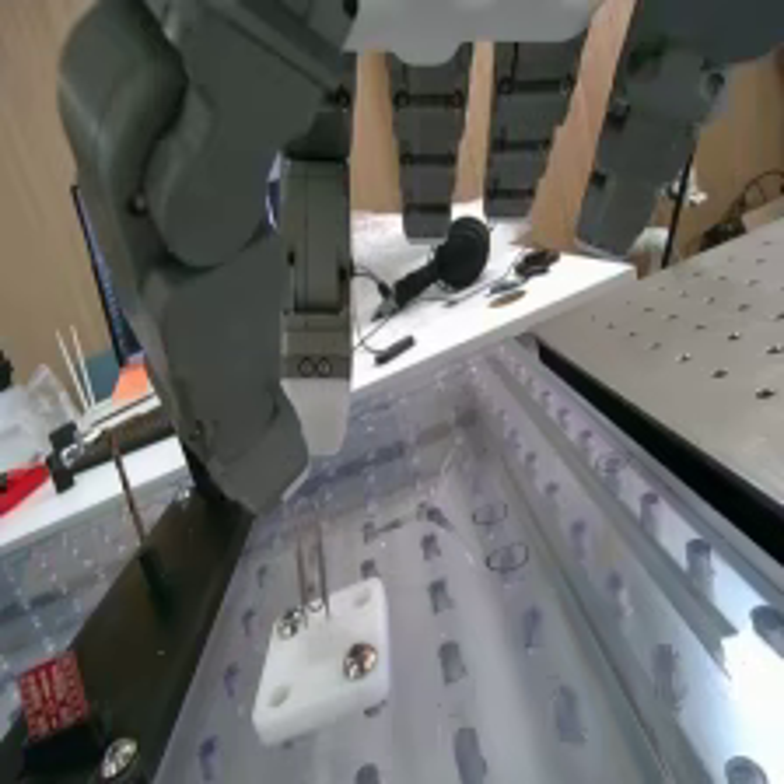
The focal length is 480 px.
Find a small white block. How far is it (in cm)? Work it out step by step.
Pixel: (302, 687)
Edge pixels: (261, 685), (385, 636)
Apparent span = sqrt((385 - 261)**2 + (685 - 636)**2) = 133 px
True span ~ 3.9 cm
Distance from the camera = focal length * true span / apparent span = 480 * 3.9 / 133 = 14.1 cm
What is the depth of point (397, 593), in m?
0.168
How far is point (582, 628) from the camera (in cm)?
12.9
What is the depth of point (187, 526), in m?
0.264
